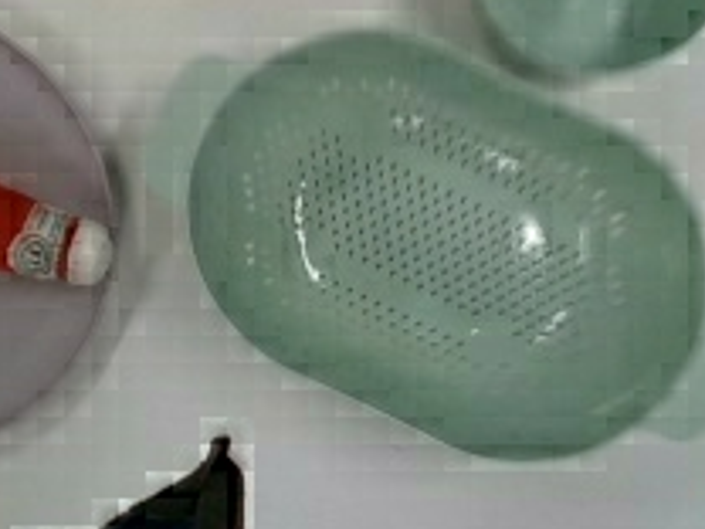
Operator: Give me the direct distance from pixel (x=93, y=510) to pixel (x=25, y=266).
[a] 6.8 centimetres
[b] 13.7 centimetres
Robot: b
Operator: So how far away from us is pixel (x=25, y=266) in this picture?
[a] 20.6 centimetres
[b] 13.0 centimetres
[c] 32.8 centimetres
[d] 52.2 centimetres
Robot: d
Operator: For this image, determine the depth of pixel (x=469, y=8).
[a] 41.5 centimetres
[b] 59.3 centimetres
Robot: b
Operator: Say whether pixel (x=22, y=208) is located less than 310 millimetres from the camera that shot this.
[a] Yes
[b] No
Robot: b
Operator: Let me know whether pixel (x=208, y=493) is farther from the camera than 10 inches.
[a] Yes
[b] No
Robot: b
